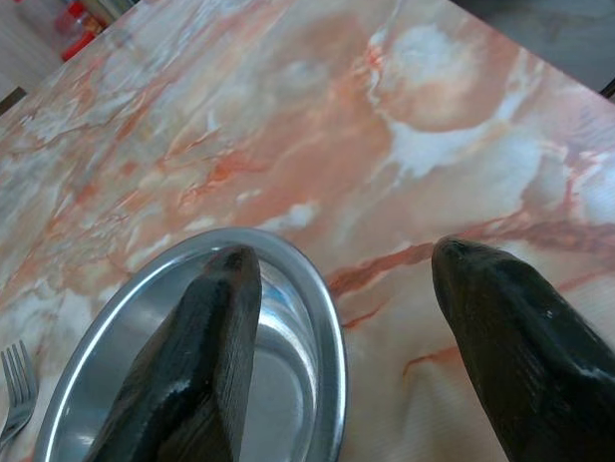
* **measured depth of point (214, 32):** 41.7 centimeters
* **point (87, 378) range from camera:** 16.0 centimeters
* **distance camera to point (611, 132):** 14.3 centimeters
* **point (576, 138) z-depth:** 14.8 centimeters
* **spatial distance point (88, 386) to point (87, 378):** 0.3 centimeters
